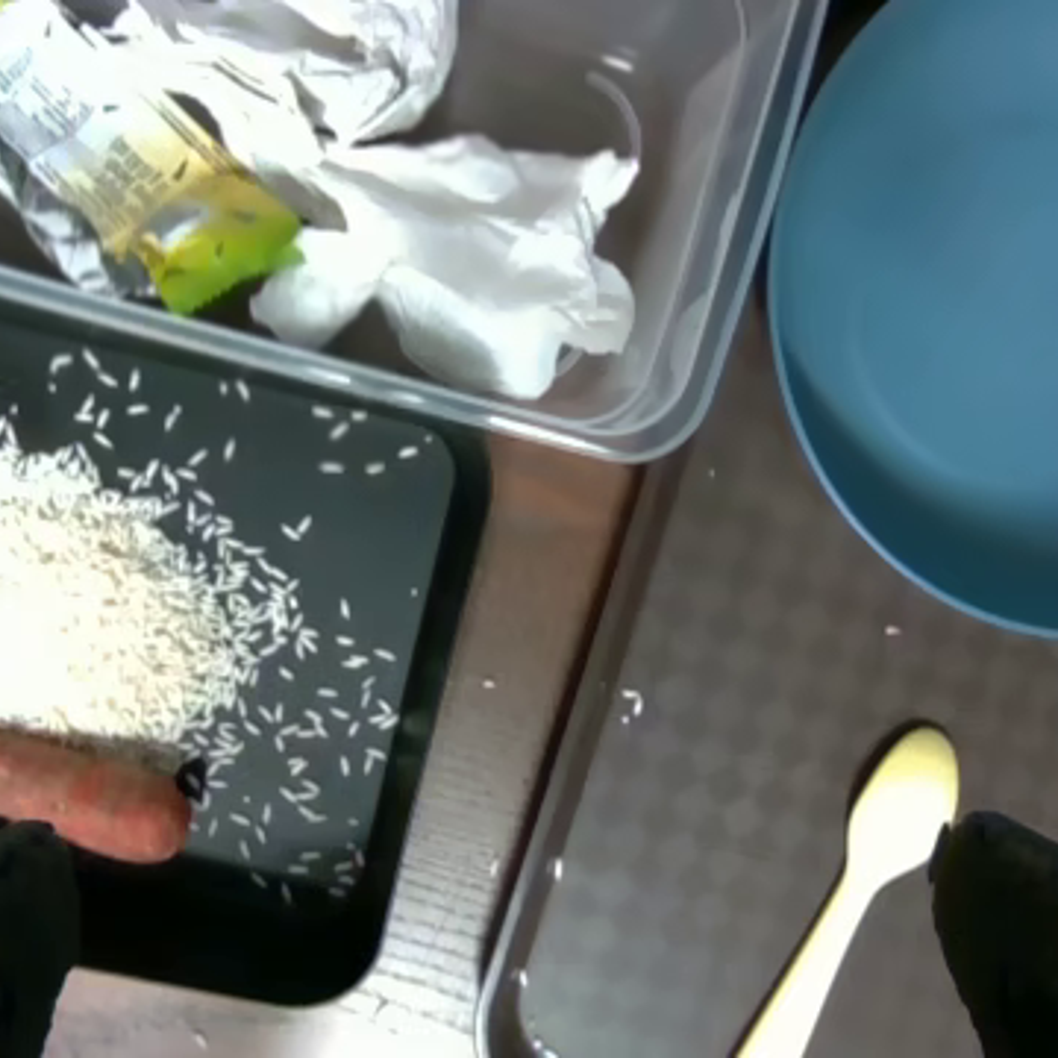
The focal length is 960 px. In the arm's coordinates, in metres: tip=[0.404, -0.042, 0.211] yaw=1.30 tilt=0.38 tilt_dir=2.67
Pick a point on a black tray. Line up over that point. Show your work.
Black tray: pixel (430, 589)
Where the gripper would land: (441, 578)
Gap right in the picture ≈ -0.003 m
Gap up in the picture ≈ -0.003 m
Picture right, in the arm's axes = (cos(yaw), sin(yaw)) = (cos(1.30), sin(1.30)) = (0.267, 0.964)
Picture up, in the arm's axes = (-sin(yaw), cos(yaw)) = (-0.964, 0.267)
Move = gap right × picture right + gap up × picture up = -0.003 × (0.267, 0.964) + (-0.003) × (-0.964, 0.267) = (0.002, -0.004) m
Goal = tip + move = (0.404, -0.042) + (0.002, -0.004) = (0.406, -0.046) m
Length of the move = √(0.002² + (-0.004)²) = 0.004 m
Lined up already (within 0.02 m)? 0.004 < 0.02, so yes
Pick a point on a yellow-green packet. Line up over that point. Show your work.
Yellow-green packet: pixel (186, 218)
Where the gripper would land: (441, 578)
Gap right in the picture ≈ -0.072 m
Gap up in the picture ≈ 0.106 m
Picture right, in the arm's axes = (cos(yaw), sin(yaw)) = (cos(1.30), sin(1.30)) = (0.267, 0.964)
Picture up, in the arm's axes = (-sin(yaw), cos(yaw)) = (-0.964, 0.267)
Move = gap right × picture right + gap up × picture up = -0.072 × (0.267, 0.964) + 0.106 × (-0.964, 0.267) = (-0.121, -0.041) m
Goal = tip + move = (0.404, -0.042) + (-0.121, -0.041) = (0.283, -0.083) m
Length of the move = √((-0.121)² + (-0.041)²) = 0.128 m
Lined up already (within 0.02 m)? 0.128 ≥ 0.02, so no
